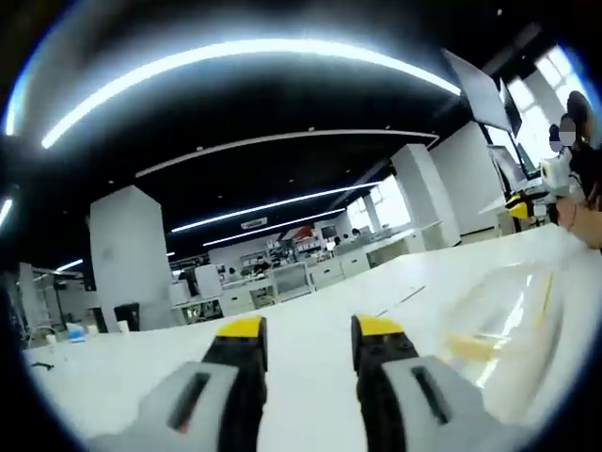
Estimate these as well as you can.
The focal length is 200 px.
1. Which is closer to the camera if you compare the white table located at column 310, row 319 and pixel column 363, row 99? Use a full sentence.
Of the white table located at column 310, row 319 and pixel column 363, row 99, nearest the camera position is the white table located at column 310, row 319.
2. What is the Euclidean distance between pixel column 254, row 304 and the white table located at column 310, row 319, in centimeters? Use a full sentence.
As the crow flies, pixel column 254, row 304 to the white table located at column 310, row 319 is 181.1 cm.
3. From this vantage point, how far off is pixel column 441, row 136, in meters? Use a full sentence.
The camera is separated from pixel column 441, row 136 by 3.704 m.
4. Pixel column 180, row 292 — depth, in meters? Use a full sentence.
From where the picture was taken, pixel column 180, row 292 is about 2.026 m away.
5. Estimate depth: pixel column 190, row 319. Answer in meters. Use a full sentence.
The distance from the camera to pixel column 190, row 319 is 2.328 m.
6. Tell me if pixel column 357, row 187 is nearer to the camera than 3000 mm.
No
